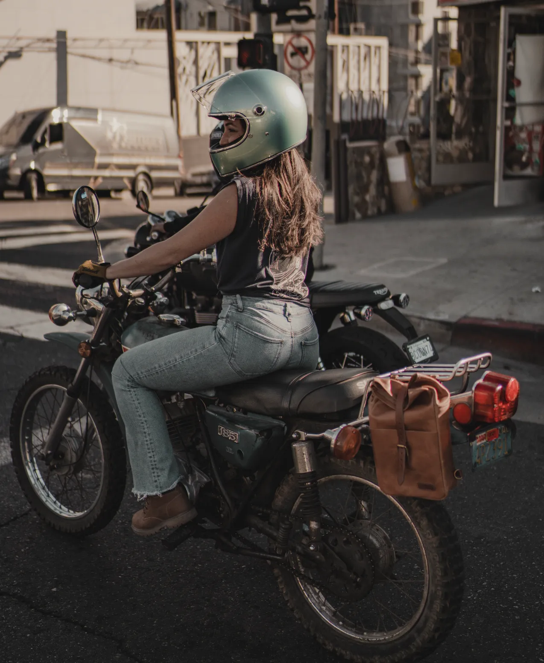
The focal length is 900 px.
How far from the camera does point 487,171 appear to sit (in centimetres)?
1523

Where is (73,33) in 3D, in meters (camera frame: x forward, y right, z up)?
(29.45, -6.48, 9.70)

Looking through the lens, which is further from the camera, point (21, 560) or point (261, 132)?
point (21, 560)

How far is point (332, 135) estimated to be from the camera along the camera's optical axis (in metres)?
29.0

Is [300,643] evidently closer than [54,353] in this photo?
Yes

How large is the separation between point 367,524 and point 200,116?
29786 mm

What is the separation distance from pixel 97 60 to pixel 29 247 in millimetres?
19160

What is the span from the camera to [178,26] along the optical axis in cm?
4031

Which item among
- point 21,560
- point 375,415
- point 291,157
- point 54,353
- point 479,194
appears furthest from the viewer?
point 479,194

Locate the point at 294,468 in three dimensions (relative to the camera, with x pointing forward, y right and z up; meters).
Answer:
(3.11, 0.08, -0.47)

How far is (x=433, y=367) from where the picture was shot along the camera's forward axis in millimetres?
2891

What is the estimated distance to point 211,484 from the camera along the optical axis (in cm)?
349

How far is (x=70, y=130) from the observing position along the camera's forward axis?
70.5 feet

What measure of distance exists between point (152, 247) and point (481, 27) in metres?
12.8

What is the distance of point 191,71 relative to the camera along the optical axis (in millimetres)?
31125

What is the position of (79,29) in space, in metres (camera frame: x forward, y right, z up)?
(29.52, -6.30, 9.86)

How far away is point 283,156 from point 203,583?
1738 millimetres

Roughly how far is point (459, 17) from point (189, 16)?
2945 cm

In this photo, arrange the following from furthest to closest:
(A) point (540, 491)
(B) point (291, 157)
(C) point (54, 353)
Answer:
(C) point (54, 353), (A) point (540, 491), (B) point (291, 157)

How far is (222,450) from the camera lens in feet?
10.7

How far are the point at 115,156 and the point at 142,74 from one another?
9.24 meters

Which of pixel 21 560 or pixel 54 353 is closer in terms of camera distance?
pixel 21 560

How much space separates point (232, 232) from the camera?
3125 mm
